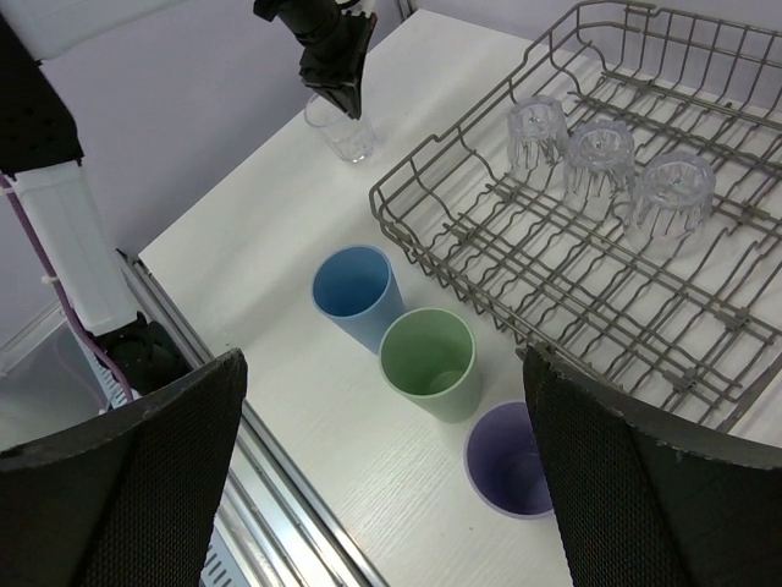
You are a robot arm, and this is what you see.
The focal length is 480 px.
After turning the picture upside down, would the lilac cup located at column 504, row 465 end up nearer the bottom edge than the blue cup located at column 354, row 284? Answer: no
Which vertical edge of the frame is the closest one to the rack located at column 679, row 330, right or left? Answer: right
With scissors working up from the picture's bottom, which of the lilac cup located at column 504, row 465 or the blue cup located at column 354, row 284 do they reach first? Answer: the lilac cup
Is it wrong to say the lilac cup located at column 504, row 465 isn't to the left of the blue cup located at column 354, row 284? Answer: no
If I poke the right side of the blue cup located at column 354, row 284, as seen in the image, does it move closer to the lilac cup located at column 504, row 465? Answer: no
